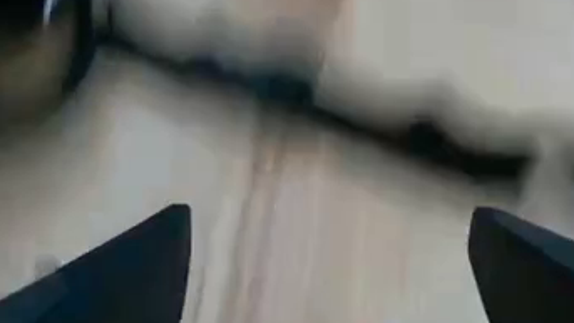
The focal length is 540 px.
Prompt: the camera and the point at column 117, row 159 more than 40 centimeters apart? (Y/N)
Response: N

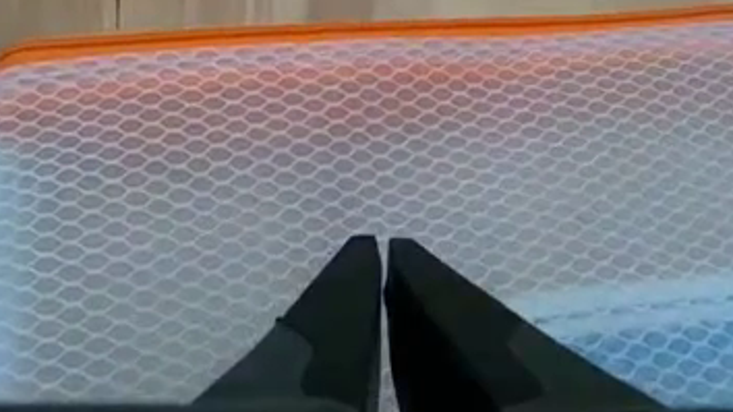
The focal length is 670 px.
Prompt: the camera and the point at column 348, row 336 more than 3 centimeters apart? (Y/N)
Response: Y

